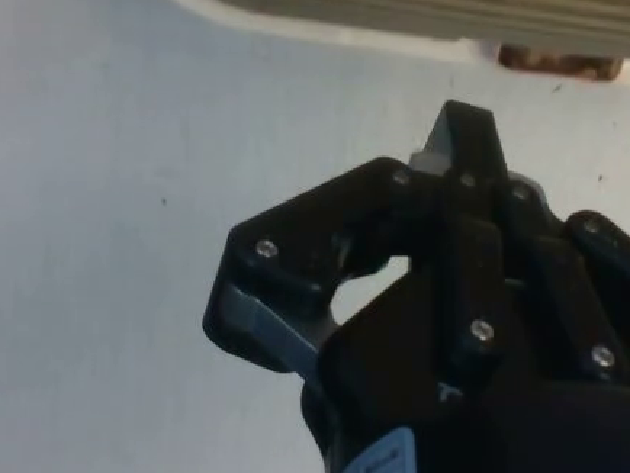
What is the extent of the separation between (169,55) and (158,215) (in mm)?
92

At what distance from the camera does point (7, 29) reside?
1.505 feet

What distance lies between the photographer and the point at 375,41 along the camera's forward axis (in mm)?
455

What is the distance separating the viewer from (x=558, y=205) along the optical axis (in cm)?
49.3

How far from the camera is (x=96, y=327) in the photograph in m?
0.540

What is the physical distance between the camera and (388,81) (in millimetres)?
464

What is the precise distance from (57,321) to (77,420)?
0.075 metres

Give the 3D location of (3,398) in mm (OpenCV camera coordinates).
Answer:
(-197, 103, 566)

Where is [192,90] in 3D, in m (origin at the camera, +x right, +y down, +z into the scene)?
(-0.064, -0.076, 0.470)

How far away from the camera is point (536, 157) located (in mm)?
480

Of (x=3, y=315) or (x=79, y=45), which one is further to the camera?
(x=3, y=315)

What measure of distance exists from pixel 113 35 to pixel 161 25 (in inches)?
1.00

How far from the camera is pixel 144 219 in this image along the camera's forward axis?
506 mm

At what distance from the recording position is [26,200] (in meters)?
0.502

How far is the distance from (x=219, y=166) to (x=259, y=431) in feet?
0.613

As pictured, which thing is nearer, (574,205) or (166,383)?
(574,205)

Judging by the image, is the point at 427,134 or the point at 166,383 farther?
the point at 166,383

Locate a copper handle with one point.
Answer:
(556, 55)
